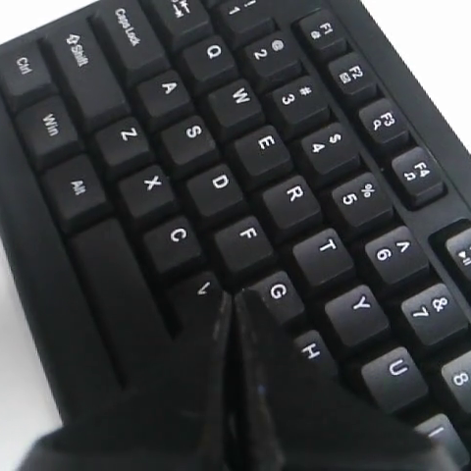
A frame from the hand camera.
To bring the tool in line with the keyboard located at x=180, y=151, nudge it left.
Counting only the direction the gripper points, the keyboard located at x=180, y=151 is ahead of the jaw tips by 2.0 in.
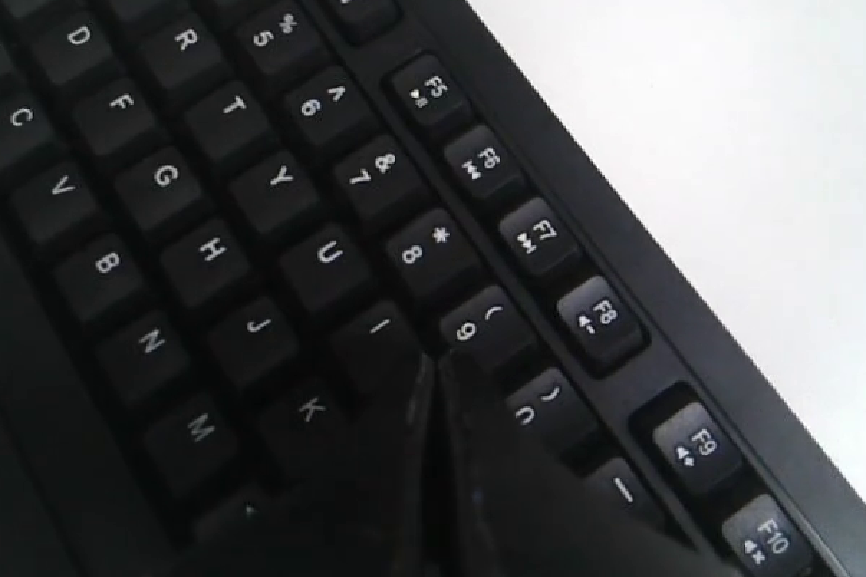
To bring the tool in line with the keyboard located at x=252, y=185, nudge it left.
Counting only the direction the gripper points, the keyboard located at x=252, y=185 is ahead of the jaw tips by 1.5 in.
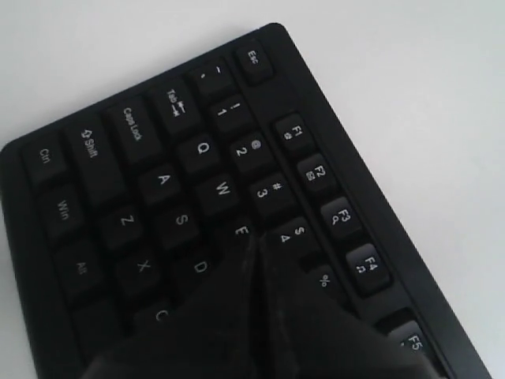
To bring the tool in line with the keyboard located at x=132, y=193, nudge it left.
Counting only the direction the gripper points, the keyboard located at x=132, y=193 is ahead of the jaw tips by 1.6 in.
